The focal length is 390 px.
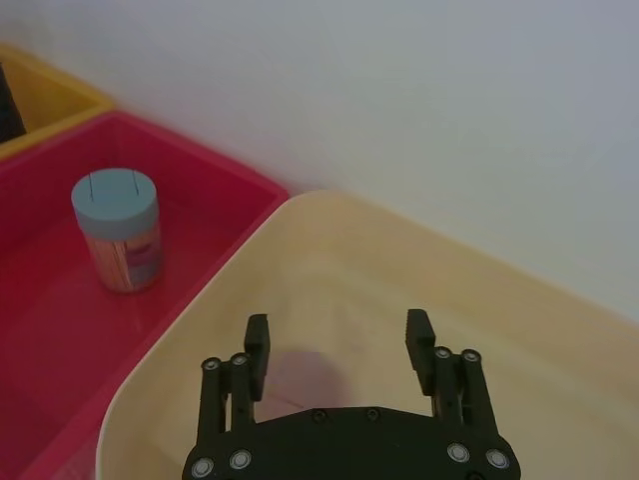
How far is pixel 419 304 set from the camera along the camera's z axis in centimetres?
33.5

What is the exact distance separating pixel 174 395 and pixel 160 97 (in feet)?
0.804

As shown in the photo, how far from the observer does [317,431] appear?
101 mm

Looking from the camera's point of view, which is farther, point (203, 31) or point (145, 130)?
point (145, 130)

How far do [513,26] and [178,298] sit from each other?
0.271 metres

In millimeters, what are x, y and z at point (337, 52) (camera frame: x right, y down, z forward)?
(11, -121, 253)

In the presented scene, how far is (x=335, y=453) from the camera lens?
0.095 m

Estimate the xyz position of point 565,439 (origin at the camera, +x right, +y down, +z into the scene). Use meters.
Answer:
(0.178, 0.145, 0.283)

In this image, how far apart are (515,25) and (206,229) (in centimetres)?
25.9

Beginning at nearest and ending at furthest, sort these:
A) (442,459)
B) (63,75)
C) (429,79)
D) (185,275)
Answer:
(442,459) → (429,79) → (185,275) → (63,75)

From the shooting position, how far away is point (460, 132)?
0.249 meters

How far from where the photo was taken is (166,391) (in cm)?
21.5

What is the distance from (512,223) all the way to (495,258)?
32mm

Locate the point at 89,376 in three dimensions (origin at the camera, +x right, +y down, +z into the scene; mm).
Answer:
(-146, 86, 245)

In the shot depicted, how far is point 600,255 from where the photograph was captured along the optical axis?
25.4 centimetres

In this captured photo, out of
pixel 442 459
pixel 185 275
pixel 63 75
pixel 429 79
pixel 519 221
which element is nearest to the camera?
pixel 442 459

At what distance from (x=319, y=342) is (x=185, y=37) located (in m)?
0.251

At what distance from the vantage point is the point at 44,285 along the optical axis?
276mm

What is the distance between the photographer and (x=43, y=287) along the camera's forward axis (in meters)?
0.275

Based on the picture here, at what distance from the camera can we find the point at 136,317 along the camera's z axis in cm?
27.4

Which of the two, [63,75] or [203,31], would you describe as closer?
[203,31]

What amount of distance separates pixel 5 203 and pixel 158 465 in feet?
0.668
